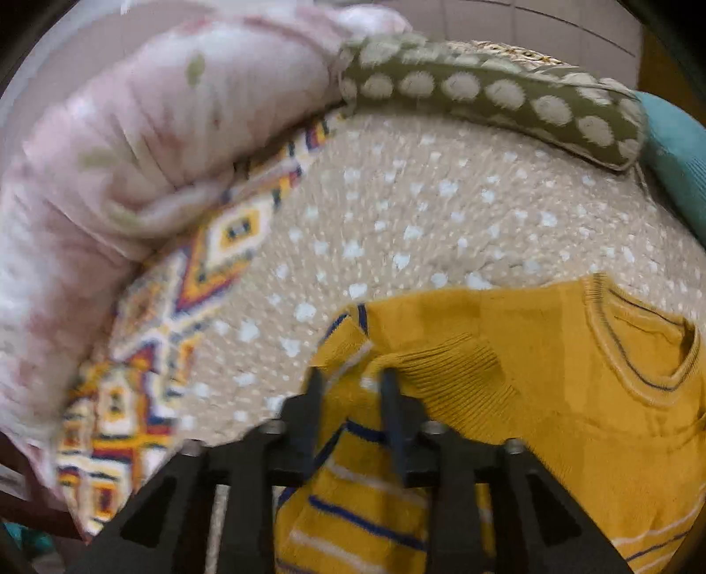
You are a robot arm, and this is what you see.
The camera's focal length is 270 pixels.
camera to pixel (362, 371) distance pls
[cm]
It's about 12.2 centimeters away.
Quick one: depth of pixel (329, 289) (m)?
Around 0.191 meters.
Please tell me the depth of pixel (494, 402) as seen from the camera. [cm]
11.1 centimeters from the camera.
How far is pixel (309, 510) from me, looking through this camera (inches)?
That's 3.8 inches.
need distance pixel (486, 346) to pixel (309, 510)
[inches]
They're about 4.5 inches apart.
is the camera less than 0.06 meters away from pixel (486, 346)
no
